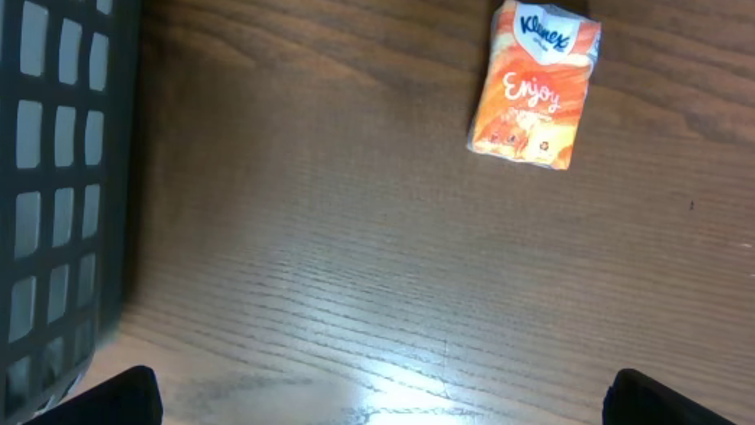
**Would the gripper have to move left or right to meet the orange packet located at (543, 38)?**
right

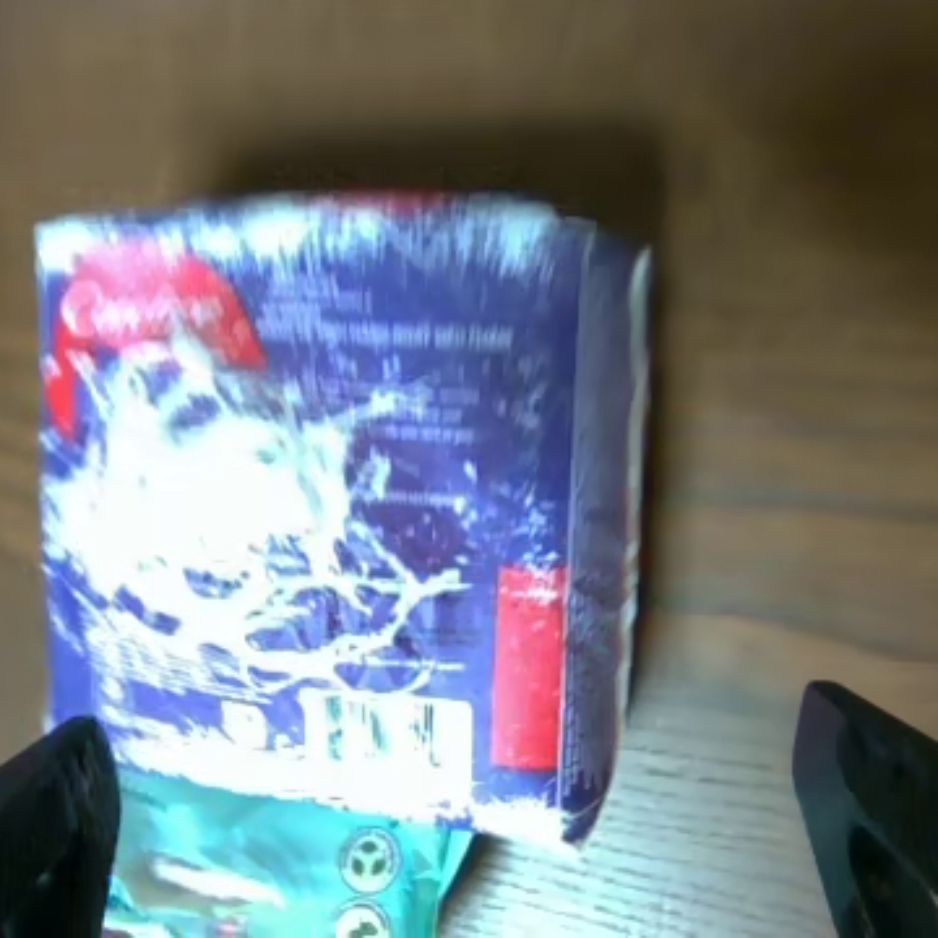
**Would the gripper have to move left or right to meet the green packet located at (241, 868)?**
left

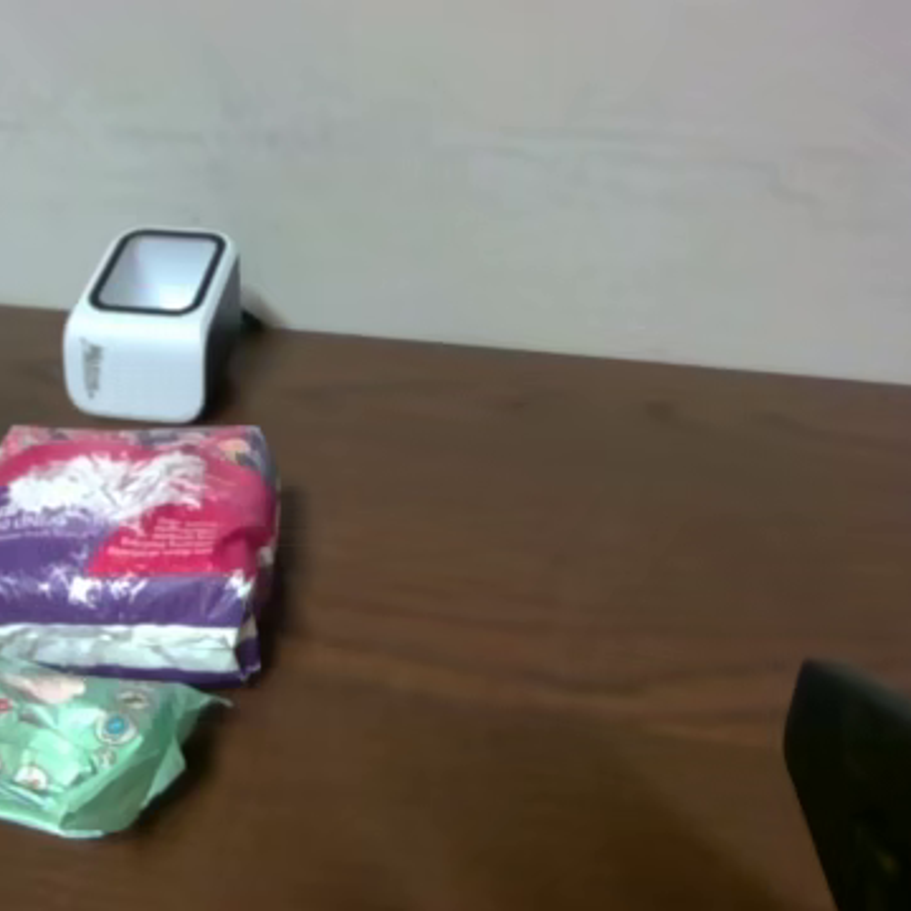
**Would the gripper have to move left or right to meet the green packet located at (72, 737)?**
left

